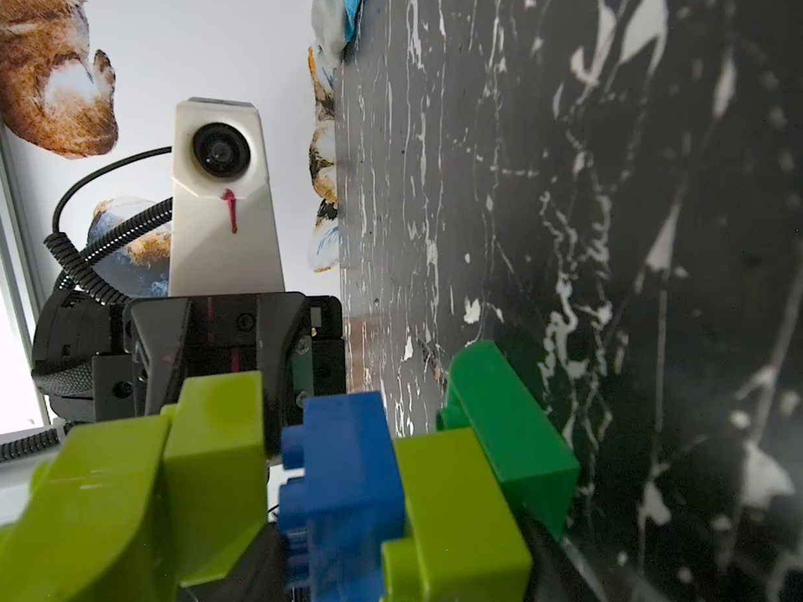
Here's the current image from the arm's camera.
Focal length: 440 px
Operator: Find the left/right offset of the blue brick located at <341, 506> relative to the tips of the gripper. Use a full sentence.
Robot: Compared with the fingertips, the blue brick located at <341, 506> sits off to the side by 1.2 cm left.
